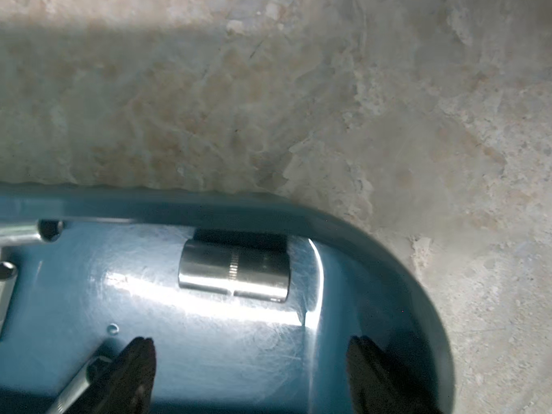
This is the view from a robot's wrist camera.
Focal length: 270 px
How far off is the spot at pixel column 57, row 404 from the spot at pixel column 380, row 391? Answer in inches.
about 6.4 inches

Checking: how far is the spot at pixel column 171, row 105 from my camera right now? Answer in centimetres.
about 11.0 centimetres

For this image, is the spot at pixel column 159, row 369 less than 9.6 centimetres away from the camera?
no

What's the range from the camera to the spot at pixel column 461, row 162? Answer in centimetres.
about 13.1 centimetres

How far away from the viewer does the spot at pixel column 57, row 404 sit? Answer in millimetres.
about 138 millimetres

